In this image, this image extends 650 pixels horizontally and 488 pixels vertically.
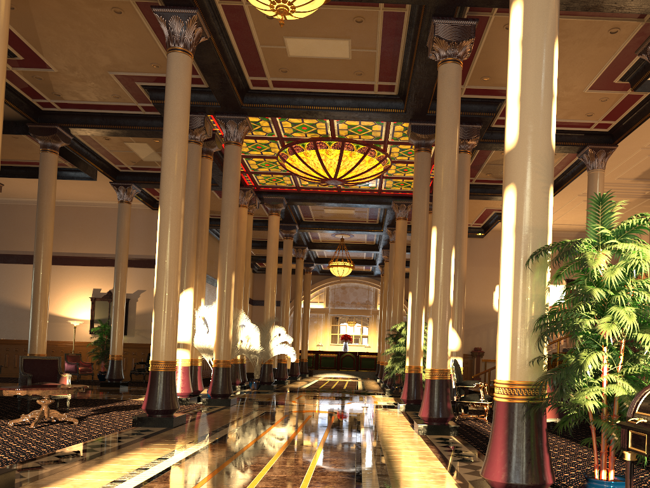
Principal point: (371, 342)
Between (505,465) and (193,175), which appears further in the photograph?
(193,175)

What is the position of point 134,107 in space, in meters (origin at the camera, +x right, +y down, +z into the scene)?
(-5.03, -4.98, 11.71)

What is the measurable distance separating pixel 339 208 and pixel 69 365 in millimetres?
10195

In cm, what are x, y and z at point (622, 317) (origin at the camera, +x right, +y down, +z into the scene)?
(153, -15, 333)

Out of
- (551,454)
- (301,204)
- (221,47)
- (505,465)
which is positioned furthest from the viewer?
(301,204)

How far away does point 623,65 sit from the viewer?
9477 millimetres

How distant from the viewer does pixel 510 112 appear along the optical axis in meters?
3.90

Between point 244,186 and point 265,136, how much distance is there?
316 cm

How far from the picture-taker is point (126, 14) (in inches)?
333

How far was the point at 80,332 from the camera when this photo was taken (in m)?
19.5

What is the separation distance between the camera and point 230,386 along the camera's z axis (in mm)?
11262

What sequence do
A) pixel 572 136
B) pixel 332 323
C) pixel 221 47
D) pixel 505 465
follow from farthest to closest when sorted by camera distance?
pixel 332 323
pixel 572 136
pixel 221 47
pixel 505 465

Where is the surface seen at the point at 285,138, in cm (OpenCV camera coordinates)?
(-201, -481, 1302)

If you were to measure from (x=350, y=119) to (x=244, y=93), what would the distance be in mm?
2138

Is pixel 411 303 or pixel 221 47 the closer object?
pixel 221 47

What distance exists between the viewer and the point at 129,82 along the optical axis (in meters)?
10.6

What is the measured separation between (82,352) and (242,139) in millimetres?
11809

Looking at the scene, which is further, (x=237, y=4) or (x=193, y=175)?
(x=193, y=175)

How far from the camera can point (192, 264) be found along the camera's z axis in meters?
11.3

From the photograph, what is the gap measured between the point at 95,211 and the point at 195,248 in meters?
10.7

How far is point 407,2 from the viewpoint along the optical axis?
7507 millimetres

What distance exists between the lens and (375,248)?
2498 cm

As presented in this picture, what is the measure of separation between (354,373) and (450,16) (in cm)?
2236
